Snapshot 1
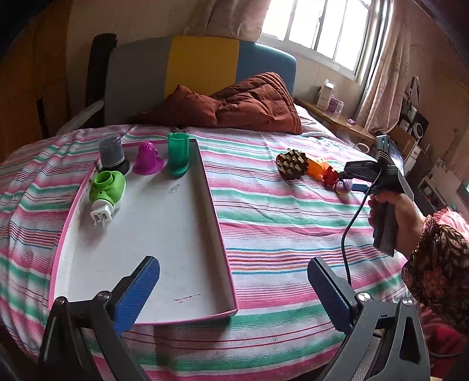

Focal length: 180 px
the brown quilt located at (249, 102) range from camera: 469 mm.
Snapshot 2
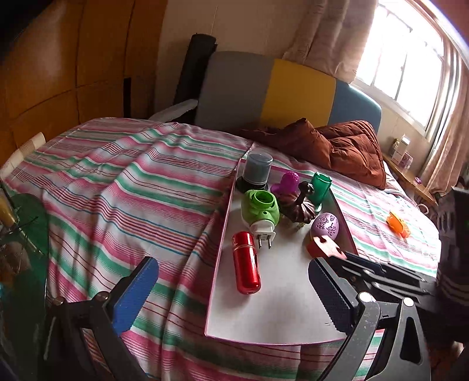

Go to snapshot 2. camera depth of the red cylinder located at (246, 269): 175 mm.
